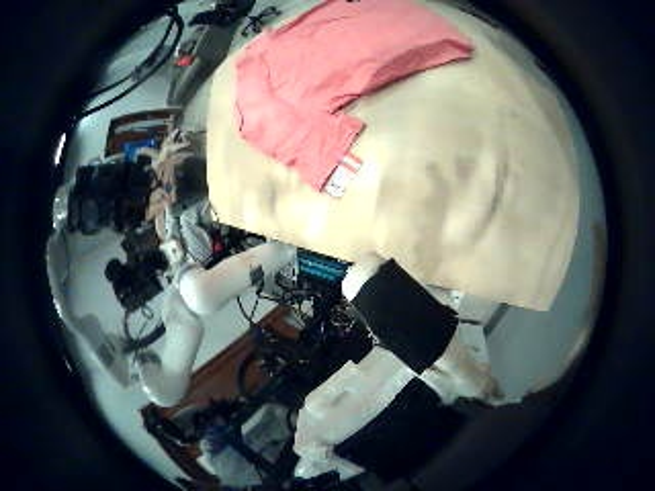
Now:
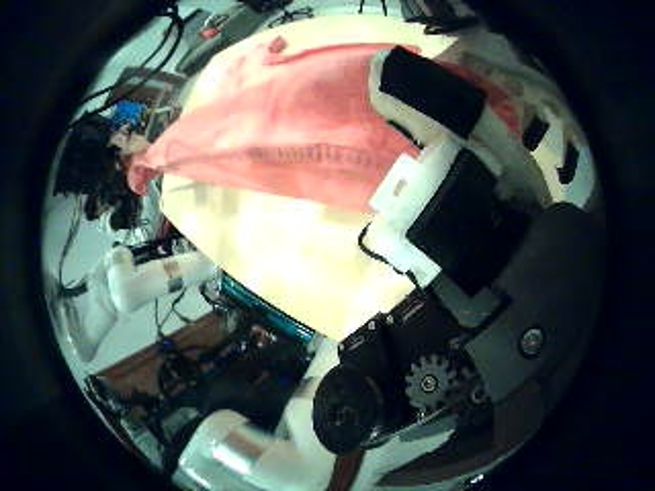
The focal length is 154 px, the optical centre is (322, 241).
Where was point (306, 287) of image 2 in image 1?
[399, 237]
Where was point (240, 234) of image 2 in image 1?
[320, 206]
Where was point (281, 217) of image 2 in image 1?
[362, 177]
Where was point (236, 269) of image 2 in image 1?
[320, 242]
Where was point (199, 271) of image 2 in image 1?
[277, 255]
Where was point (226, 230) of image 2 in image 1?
[302, 208]
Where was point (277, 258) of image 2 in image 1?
[365, 217]
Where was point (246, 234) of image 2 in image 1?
[327, 204]
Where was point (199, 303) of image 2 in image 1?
[263, 303]
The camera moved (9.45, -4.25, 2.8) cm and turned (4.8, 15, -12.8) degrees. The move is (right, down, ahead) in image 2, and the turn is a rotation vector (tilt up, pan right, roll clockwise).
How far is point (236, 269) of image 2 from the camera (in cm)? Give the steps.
Match in image 1: (320, 242)
Lens distortion: too large to triangulate
Depth by eye ~ 32.3 cm
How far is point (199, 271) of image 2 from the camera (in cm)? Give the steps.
Match in image 1: (277, 255)
Lens distortion: too large to triangulate
Depth by eye ~ 35.8 cm
